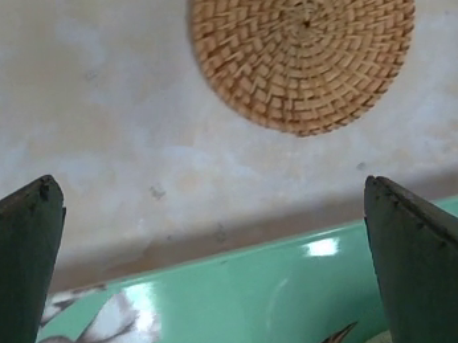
- remaining fingertip advance to the green tray at pixel <219, 317>: 1.1 cm.
- the green tray at pixel <219, 317> horizontal offset from tool tip: 0.3 cm to the right.
